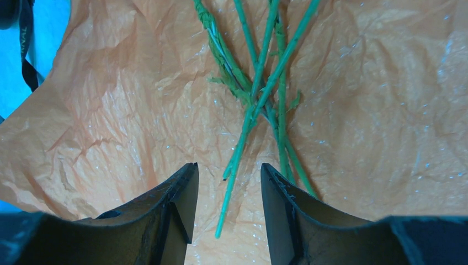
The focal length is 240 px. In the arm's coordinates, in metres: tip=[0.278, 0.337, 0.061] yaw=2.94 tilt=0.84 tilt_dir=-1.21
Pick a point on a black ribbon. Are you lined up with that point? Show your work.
Black ribbon: at (26, 19)
Going straight down, the gripper lands at: (256, 151)
Gap right in the image ~ -0.334 m
Gap up in the image ~ 0.139 m
Image right, in the arm's axes = (cos(yaw), sin(yaw)) = (cos(2.94), sin(2.94)) = (-0.980, 0.200)
Image up, in the arm's axes = (-sin(yaw), cos(yaw)) = (-0.200, -0.980)
Move = gap right * image right + gap up * image up = -0.334 * (-0.980, 0.200) + 0.139 * (-0.200, -0.980) = (0.300, -0.203) m
Goal = tip + move = (0.278, 0.337) + (0.300, -0.203) = (0.578, 0.134) m
Length of the move = sqrt(0.300**2 + (-0.203)**2) = 0.362 m
Lined up (within 0.02 m)? 0.362 >= 0.02, so no
